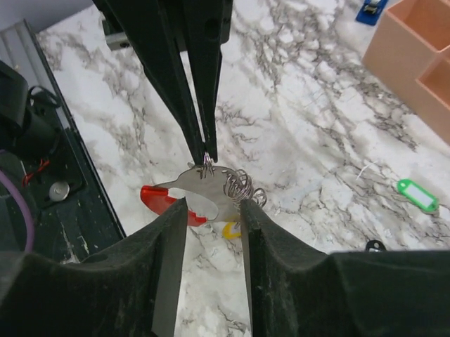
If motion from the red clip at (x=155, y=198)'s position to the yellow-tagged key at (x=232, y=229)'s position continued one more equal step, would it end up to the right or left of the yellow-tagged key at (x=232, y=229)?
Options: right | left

right

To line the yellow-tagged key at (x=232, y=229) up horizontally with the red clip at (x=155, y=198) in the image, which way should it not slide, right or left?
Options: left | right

right

